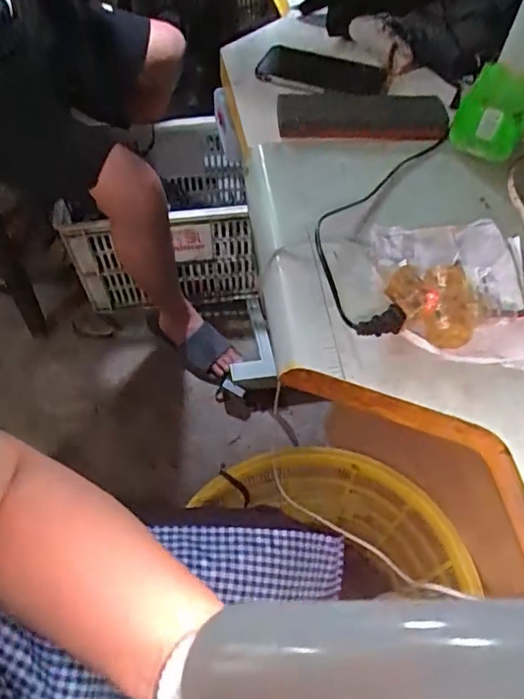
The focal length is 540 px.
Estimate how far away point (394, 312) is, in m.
0.52
